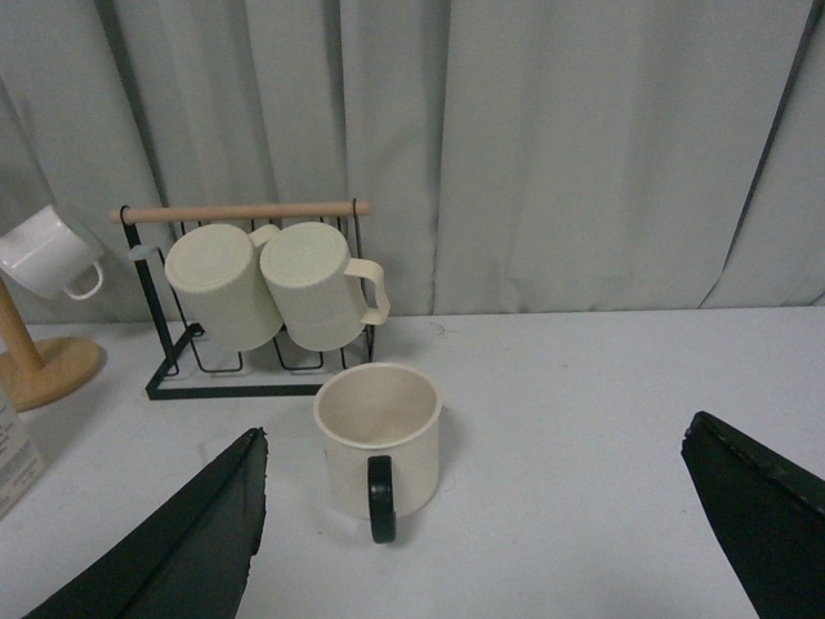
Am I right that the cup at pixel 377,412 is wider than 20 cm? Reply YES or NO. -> NO
